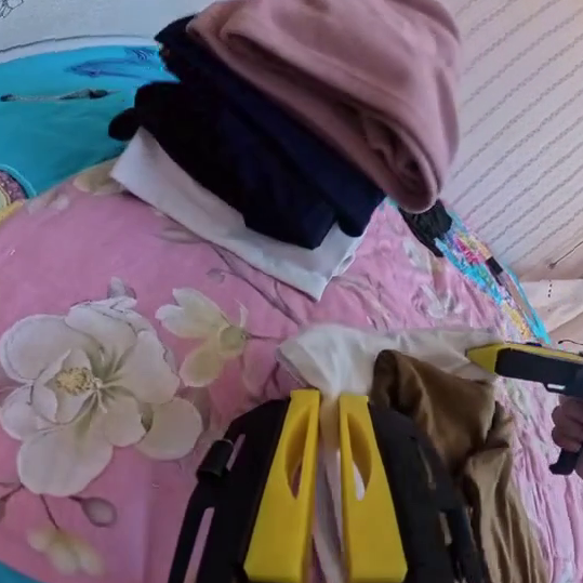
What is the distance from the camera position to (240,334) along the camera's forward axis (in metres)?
0.230

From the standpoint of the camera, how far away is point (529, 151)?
1474mm

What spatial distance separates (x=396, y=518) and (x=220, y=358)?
0.169 meters

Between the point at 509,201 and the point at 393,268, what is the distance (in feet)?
5.944

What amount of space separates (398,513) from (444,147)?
24.8cm

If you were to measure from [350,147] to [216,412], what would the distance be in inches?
9.01

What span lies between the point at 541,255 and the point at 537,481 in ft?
6.866

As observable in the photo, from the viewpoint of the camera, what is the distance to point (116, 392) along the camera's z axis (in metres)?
0.157

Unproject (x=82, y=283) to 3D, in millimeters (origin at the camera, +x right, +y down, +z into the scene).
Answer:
(-142, -15, 189)

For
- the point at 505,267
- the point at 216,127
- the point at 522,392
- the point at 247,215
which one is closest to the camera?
the point at 216,127

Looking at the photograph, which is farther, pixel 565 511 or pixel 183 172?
pixel 565 511

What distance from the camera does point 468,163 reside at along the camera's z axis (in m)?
1.658

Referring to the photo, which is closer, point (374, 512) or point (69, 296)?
point (374, 512)

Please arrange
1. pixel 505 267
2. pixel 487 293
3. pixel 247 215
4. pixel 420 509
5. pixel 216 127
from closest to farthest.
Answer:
1. pixel 420 509
2. pixel 216 127
3. pixel 247 215
4. pixel 487 293
5. pixel 505 267

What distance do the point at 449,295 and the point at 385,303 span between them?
11.80 inches

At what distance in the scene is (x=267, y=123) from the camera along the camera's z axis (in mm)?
226

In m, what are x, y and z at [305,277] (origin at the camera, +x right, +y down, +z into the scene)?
(0.014, -0.014, 0.310)

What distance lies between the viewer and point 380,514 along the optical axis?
57mm

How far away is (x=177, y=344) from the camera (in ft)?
0.646

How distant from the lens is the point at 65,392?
5.63 inches

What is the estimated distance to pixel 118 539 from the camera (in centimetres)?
11.1

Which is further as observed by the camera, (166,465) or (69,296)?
(69,296)

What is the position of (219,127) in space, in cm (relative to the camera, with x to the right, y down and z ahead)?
(-5.7, -12.8, 22.3)
